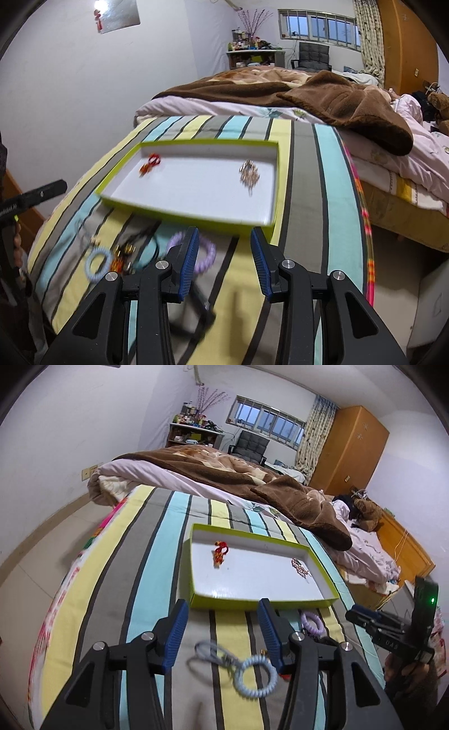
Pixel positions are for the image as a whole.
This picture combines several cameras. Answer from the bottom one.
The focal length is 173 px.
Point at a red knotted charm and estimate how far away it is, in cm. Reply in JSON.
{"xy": [220, 552], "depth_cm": 28.7}
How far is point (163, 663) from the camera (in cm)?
6.3
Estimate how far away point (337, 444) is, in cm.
148.7
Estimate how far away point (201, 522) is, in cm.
36.5
